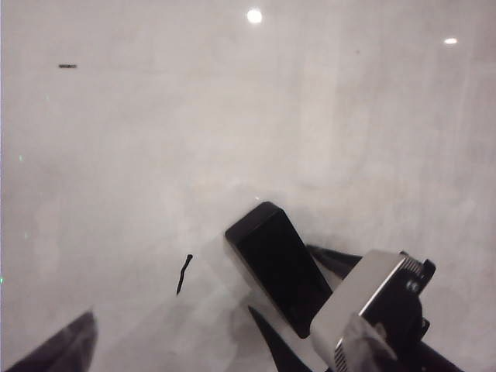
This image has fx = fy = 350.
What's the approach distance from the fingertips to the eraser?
16.2 centimeters.
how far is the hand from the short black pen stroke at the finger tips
20.8 centimeters.
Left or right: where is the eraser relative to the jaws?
Right.
